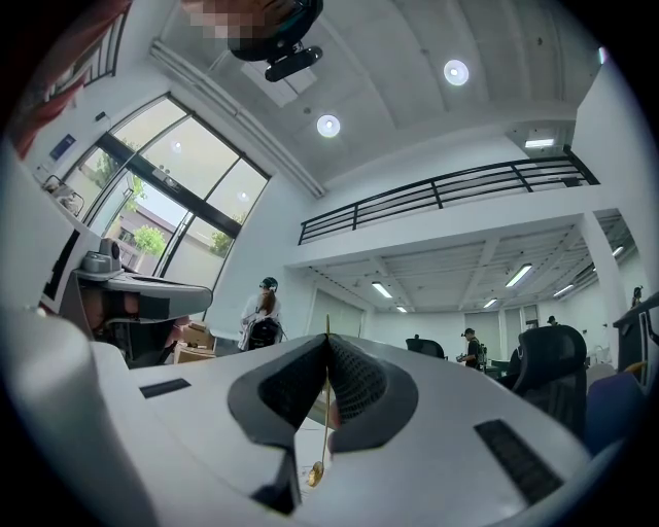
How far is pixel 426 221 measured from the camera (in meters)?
1.851

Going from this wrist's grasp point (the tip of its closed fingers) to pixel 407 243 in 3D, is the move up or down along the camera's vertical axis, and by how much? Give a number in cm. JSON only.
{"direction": "up", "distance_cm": 27.8}

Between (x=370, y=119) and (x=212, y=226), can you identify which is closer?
(x=212, y=226)

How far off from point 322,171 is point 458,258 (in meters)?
4.361

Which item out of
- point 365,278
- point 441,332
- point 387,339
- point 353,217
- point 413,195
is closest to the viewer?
point 413,195

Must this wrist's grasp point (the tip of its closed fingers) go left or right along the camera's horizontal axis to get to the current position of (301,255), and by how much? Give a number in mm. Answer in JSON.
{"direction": "left", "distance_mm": 593}

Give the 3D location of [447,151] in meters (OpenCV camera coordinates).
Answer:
(2.442, -2.263, 2.373)

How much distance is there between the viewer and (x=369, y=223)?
2.789m

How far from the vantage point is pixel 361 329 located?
5972 millimetres

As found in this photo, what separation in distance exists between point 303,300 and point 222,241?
2.234m

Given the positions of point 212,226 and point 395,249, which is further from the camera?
point 212,226

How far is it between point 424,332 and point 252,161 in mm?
8066

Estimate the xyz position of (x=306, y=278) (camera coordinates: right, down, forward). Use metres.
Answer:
(-0.604, 0.461, 3.901)

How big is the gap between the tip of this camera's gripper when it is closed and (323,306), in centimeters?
450.6

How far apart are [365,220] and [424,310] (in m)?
4.965

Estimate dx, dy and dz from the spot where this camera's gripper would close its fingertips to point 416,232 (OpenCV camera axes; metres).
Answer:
(1.160, -0.430, 1.792)

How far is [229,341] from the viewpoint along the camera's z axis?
2.009 metres

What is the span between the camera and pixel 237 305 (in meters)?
2.445

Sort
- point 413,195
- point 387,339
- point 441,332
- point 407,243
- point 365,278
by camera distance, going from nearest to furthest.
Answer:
point 407,243, point 413,195, point 365,278, point 441,332, point 387,339

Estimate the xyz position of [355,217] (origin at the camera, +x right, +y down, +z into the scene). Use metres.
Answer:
(0.497, -0.826, 2.918)

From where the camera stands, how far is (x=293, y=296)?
3495 mm

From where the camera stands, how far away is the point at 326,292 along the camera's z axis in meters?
4.572

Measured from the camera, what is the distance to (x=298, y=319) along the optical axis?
3.488 m

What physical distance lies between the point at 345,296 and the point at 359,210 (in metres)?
3.152

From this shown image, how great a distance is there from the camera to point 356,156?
3780 millimetres

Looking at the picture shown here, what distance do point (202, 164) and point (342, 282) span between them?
460.7cm

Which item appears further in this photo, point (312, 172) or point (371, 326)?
point (371, 326)
